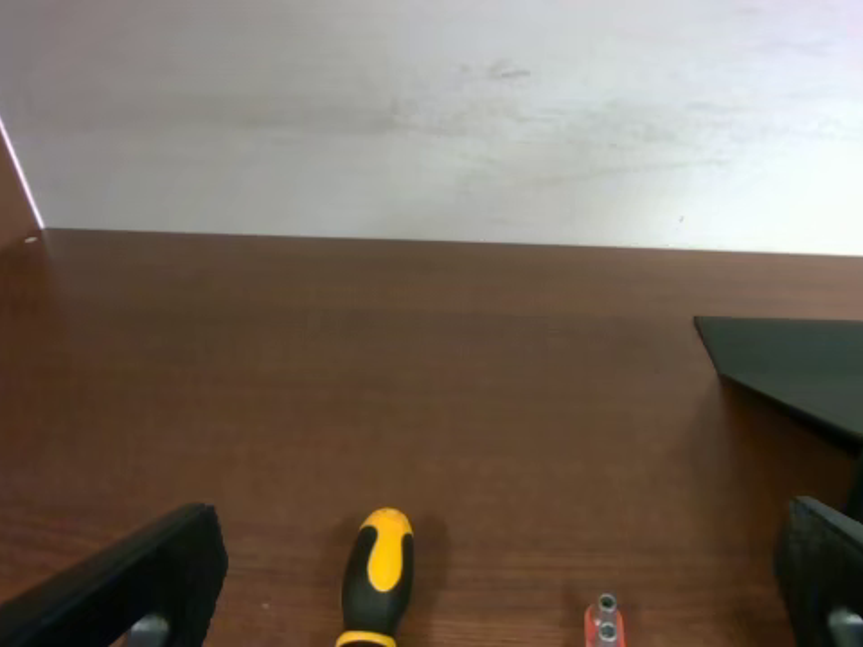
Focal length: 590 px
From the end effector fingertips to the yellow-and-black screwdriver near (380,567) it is 17.6 cm.
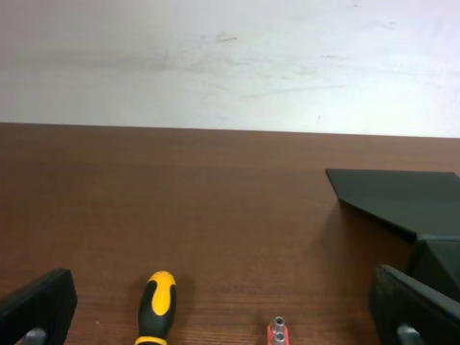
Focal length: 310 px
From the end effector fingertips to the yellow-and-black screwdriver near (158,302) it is 17.6 cm.
